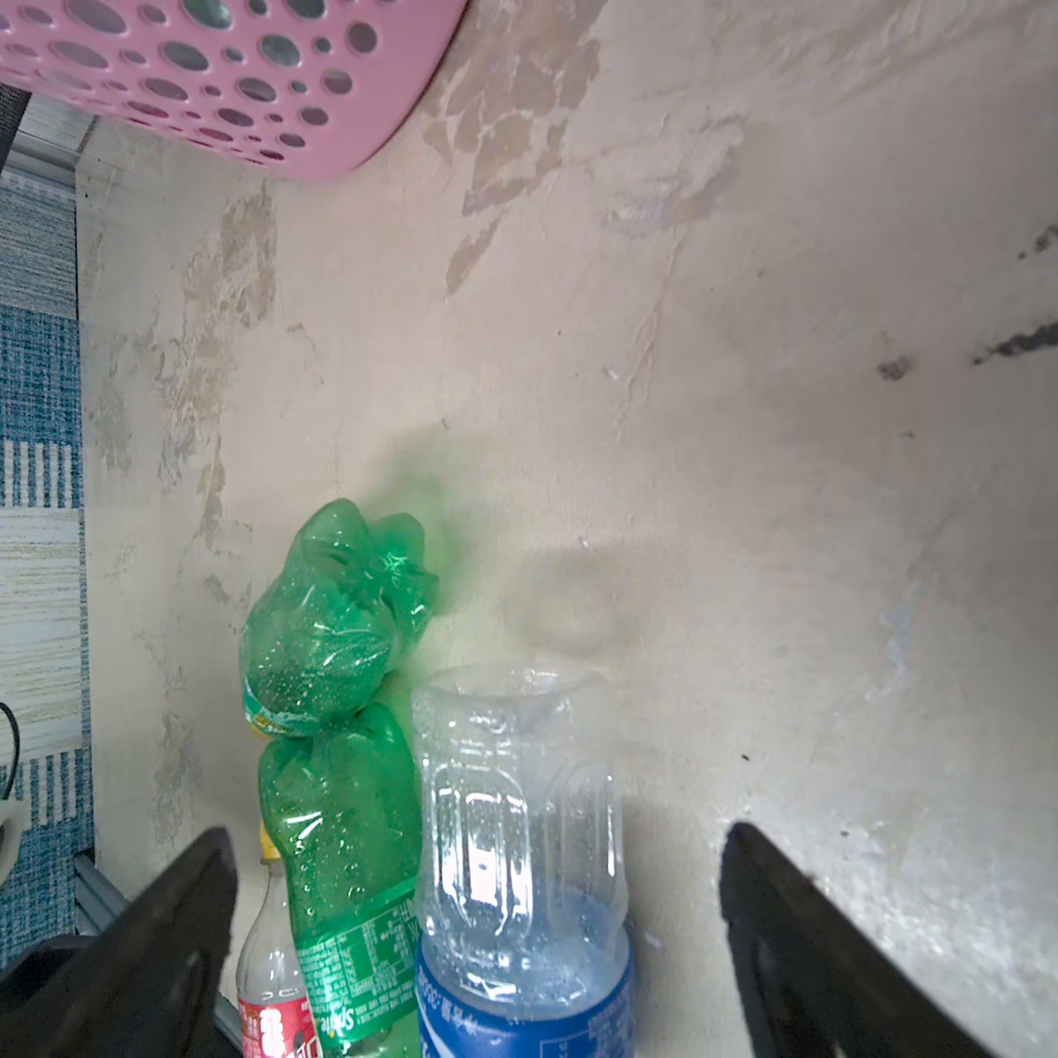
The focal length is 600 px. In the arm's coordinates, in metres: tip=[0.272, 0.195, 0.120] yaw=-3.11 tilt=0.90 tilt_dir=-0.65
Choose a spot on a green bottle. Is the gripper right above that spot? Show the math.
Green bottle: pixel (336, 784)
Going straight down, the gripper lands at: (727, 725)
Gap right in the picture ~ -0.134 m
Gap up in the picture ~ -0.037 m
Picture right, in the arm's axes = (cos(yaw), sin(yaw)) = (cos(-3.11), sin(-3.11)) = (-1.000, -0.032)
Picture up, in the arm's axes = (-sin(yaw), cos(yaw)) = (0.032, -1.000)
Move = gap right * picture right + gap up * picture up = -0.134 * (-1.000, -0.032) + (-0.037) * (0.032, -1.000) = (0.133, 0.041) m
New position = tip + move = (0.272, 0.195) + (0.133, 0.041) = (0.405, 0.236) m
Length of the move = sqrt(0.133**2 + 0.041**2) = 0.139 m
Lined up (within 0.02 m)? 0.139 >= 0.02, so no
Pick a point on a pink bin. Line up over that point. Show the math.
Pink bin: pixel (288, 82)
Going straight down, the gripper lands at: (727, 725)
Gap right in the picture ~ -0.129 m
Gap up in the picture ~ 0.211 m
Picture right, in the arm's axes = (cos(yaw), sin(yaw)) = (cos(-3.11), sin(-3.11)) = (-1.000, -0.032)
Picture up, in the arm's axes = (-sin(yaw), cos(yaw)) = (0.032, -1.000)
Move = gap right * picture right + gap up * picture up = -0.129 * (-1.000, -0.032) + 0.211 * (0.032, -1.000) = (0.136, -0.207) m
New position = tip + move = (0.272, 0.195) + (0.136, -0.207) = (0.408, -0.012) m
Length of the move = sqrt(0.136**2 + (-0.207)**2) = 0.248 m
Lined up before the move (within 0.02 m)? 0.248 >= 0.02, so no
